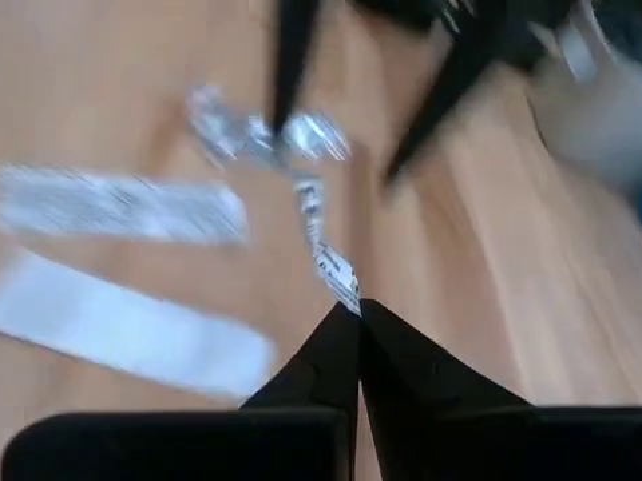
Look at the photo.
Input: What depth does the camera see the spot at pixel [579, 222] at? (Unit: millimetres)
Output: 313 millimetres.
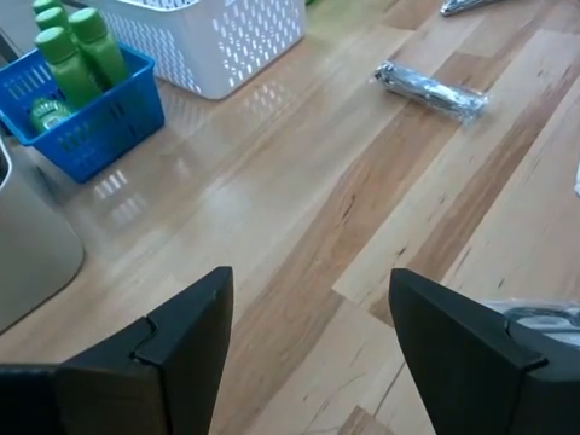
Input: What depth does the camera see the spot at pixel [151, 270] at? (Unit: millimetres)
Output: 242 millimetres.
